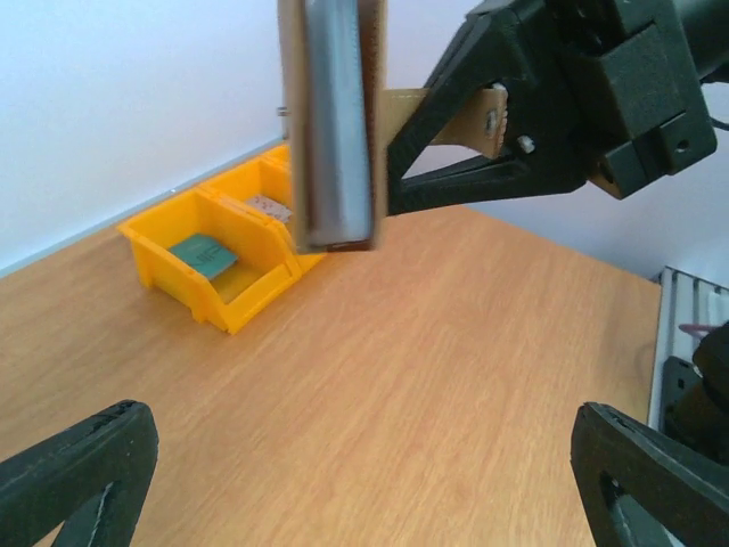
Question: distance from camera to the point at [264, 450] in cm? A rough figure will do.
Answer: 40 centimetres

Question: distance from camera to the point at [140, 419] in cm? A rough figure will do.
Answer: 9 centimetres

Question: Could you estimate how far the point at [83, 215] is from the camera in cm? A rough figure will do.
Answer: 62 centimetres

